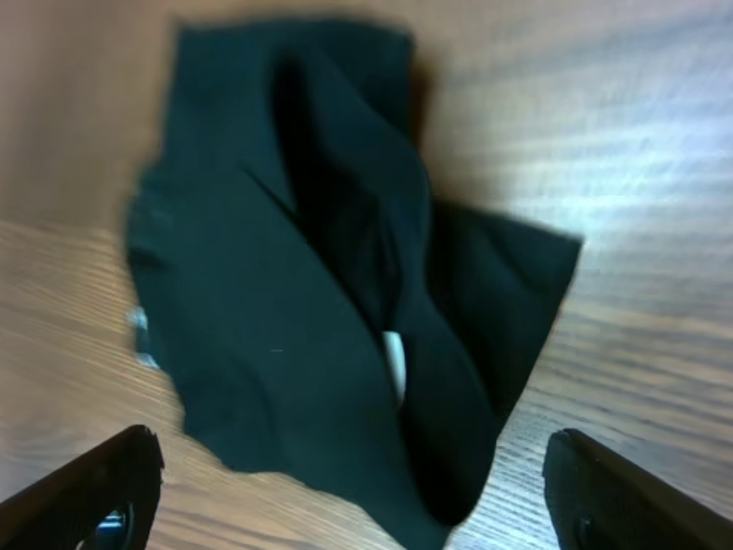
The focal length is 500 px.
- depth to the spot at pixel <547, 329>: 0.218 m
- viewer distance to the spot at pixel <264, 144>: 0.207 m
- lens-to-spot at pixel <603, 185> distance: 0.205 m
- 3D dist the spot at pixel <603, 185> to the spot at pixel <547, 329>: 0.064 m
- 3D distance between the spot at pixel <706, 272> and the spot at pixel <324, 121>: 0.162 m
